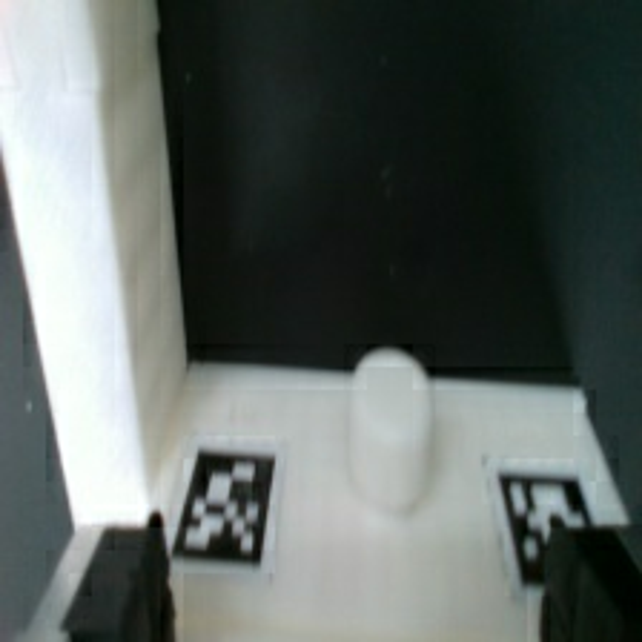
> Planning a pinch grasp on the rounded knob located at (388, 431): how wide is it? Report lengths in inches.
0.7 in.
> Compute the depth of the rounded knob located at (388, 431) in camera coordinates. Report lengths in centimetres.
10.1 cm.
